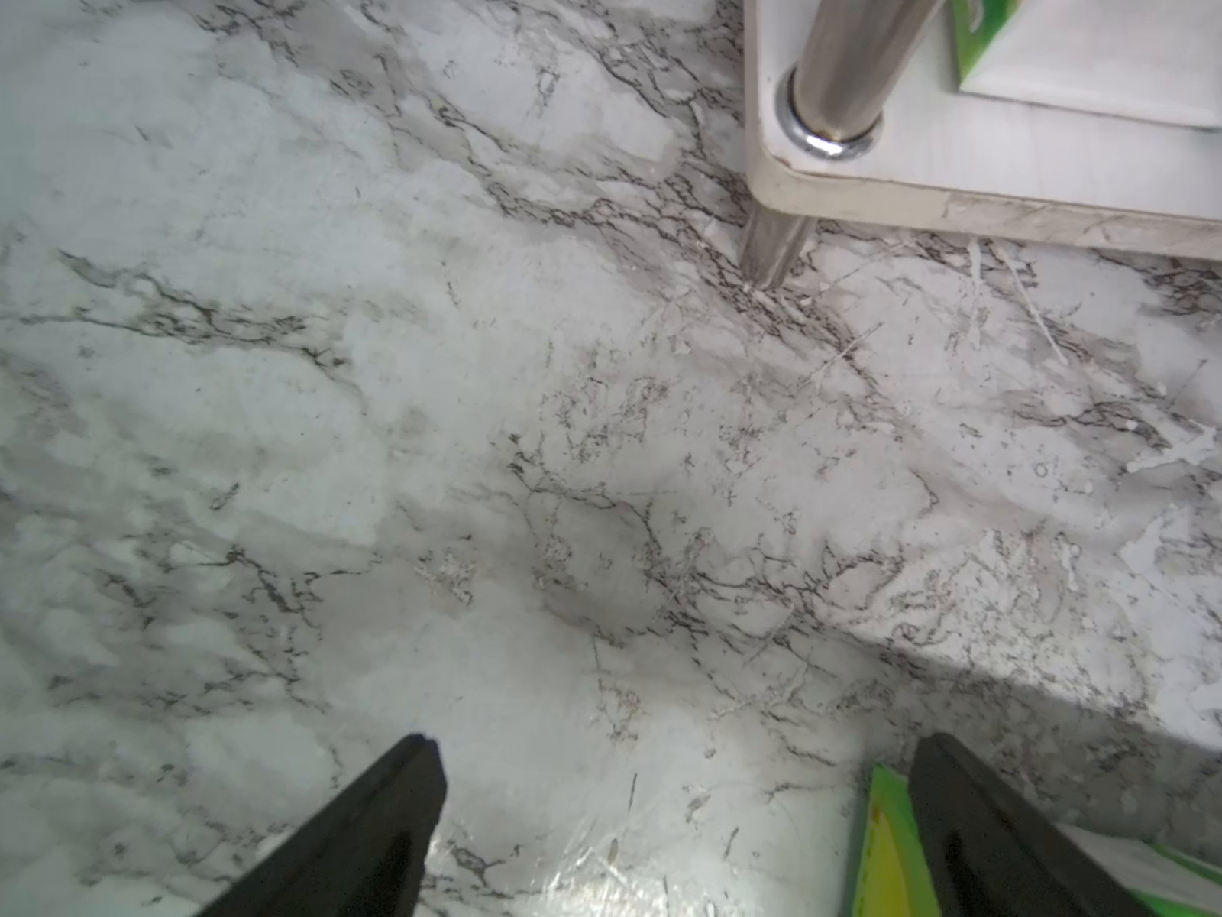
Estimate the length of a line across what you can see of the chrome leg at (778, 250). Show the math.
Actual size ≈ 2.0 cm
Opposite edges: (743, 240), (798, 256)
Size in the image = sqrt((798 - 743)^2 + (256 - 240)^2) = 57 px
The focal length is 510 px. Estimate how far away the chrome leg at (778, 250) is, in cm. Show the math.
Distance = focal length * actual size / size in the image = 510 * 2.0 / 57 = 17.9 cm
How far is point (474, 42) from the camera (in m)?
0.204
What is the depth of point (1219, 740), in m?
0.186
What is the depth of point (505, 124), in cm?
19.8
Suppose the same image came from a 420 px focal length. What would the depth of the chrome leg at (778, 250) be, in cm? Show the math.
Distance = focal length * actual size / size in the image = 420 * 2.0 / 57 = 14.7 cm
